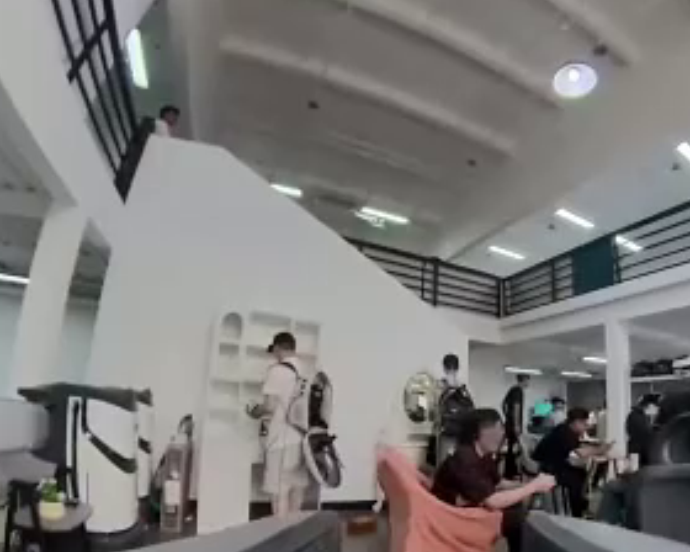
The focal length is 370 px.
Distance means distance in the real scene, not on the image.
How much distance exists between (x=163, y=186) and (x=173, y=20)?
2.146m

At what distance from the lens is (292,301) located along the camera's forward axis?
3919 millimetres

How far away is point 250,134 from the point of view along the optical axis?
7409mm

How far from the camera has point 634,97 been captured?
14.498 ft

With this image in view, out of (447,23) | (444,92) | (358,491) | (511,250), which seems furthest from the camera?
(511,250)

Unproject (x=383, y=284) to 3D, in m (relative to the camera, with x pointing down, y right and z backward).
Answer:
(0.096, 0.436, -4.315)

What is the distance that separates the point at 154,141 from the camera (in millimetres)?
4076

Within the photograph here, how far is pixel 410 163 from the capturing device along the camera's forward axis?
7.600m

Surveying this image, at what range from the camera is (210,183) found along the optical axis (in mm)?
4102

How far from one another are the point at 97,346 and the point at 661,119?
7.440m

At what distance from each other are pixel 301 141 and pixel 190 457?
6.172 meters

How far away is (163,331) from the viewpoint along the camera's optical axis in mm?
3505

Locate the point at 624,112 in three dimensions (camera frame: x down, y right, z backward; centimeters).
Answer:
(-273.3, 415.0, -461.3)

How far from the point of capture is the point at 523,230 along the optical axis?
7.756m

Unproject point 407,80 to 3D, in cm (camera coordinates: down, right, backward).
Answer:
(-331.9, 94.1, -597.8)

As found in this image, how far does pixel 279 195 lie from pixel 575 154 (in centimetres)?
492.3

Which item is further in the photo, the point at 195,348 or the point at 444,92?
the point at 444,92

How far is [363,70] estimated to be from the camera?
5.973 metres

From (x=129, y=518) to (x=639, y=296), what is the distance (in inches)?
216.74

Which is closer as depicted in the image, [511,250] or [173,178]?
[173,178]

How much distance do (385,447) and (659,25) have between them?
22.047ft

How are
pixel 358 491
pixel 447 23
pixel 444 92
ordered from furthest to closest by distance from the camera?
pixel 444 92, pixel 447 23, pixel 358 491

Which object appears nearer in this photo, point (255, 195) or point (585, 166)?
point (255, 195)
